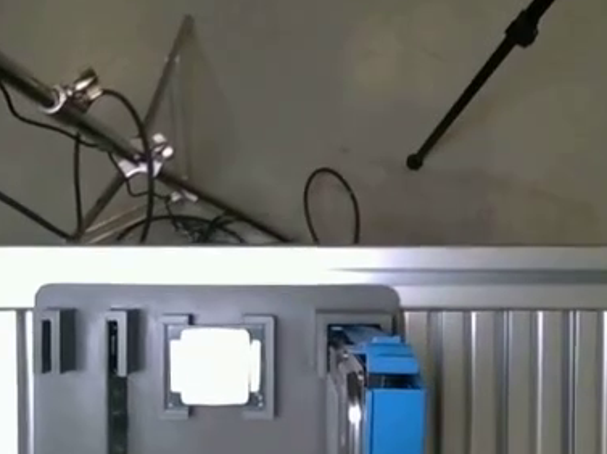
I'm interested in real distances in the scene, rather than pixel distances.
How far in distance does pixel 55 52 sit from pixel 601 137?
41.21 inches

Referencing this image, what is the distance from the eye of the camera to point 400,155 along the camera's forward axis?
3.974ft

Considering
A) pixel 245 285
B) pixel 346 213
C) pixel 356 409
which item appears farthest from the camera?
pixel 346 213

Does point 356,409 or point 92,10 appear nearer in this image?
point 356,409

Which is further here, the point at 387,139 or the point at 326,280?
the point at 387,139

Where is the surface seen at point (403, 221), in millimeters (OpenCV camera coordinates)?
(188, -9, 1199)

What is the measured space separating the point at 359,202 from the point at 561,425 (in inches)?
33.68

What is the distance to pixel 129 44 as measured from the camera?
1.227 metres

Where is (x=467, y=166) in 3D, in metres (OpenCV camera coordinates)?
(0.312, -0.113, 1.211)

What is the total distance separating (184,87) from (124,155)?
46.8cm

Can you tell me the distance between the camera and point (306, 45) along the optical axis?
1.230 m

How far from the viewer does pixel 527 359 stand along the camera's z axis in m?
0.365

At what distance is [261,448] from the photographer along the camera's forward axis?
0.353 metres

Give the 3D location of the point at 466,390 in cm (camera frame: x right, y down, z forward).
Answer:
(9.6, 9.6, 36.4)

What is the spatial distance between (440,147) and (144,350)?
3.121ft

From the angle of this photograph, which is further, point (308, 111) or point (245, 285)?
point (308, 111)

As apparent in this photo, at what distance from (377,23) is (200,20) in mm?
334

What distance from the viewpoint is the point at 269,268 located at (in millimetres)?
367

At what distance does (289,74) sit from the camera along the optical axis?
1224 millimetres

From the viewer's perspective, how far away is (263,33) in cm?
123.1

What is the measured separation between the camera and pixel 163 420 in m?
0.354

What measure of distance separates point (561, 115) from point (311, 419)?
1.049 m

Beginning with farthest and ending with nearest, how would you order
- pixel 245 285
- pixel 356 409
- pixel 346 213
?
pixel 346 213
pixel 245 285
pixel 356 409
